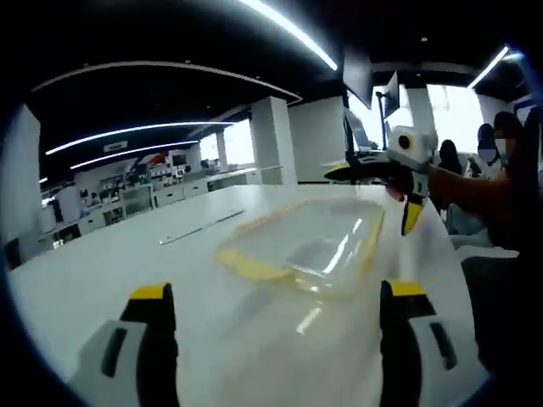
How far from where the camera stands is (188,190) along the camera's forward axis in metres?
2.273

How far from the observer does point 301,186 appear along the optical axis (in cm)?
90.6

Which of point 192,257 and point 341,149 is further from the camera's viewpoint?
point 341,149

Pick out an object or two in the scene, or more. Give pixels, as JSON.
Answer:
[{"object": "white table", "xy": [102, 254]}, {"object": "storage box", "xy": [301, 246]}]

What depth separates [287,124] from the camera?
467.8cm

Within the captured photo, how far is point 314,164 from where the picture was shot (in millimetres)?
5512

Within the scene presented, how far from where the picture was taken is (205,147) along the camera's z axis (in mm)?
6456

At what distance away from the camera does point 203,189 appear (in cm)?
245.5

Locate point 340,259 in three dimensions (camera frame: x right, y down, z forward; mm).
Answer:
(99, 87, 248)

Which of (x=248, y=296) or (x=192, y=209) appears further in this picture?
(x=192, y=209)

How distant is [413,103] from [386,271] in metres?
5.514

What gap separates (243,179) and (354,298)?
3.137 meters

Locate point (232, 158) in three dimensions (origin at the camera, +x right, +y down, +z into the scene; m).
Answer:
(-1.659, -1.720, 6.841)

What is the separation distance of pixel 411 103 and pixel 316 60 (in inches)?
117.06

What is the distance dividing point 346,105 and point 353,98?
4206mm

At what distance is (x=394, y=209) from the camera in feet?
1.303

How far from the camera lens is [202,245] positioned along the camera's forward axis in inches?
14.27

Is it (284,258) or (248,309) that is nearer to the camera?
(248,309)
